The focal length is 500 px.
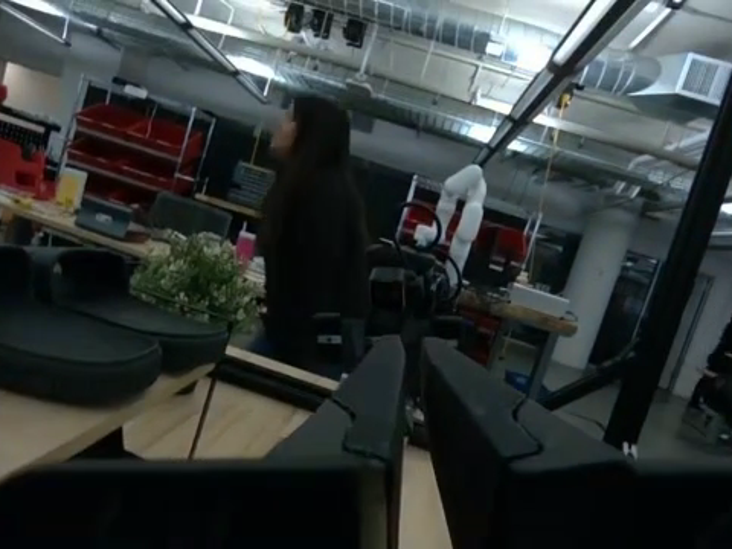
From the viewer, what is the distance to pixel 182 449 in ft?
1.776

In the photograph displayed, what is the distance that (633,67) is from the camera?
3.138 metres

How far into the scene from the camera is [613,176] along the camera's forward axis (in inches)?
180.46

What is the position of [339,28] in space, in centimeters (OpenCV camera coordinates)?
(-22.4, -206.6, 414.3)

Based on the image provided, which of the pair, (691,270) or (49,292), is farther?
(691,270)

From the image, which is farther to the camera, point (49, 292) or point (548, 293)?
point (548, 293)

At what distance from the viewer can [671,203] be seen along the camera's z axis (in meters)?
4.658

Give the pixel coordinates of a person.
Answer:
(311, 229)

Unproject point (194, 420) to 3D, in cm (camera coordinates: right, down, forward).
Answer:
(-21.6, 18.3, 61.8)

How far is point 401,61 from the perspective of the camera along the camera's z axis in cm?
413.9

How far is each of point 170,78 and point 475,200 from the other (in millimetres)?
3538

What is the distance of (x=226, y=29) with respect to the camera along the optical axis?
4.162m

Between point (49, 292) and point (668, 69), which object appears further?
point (668, 69)

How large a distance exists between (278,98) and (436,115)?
4.848ft

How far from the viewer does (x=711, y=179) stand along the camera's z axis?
695mm

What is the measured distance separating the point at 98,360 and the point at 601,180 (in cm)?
509.0

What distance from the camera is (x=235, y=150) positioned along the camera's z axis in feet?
14.315

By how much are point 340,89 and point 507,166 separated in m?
1.735
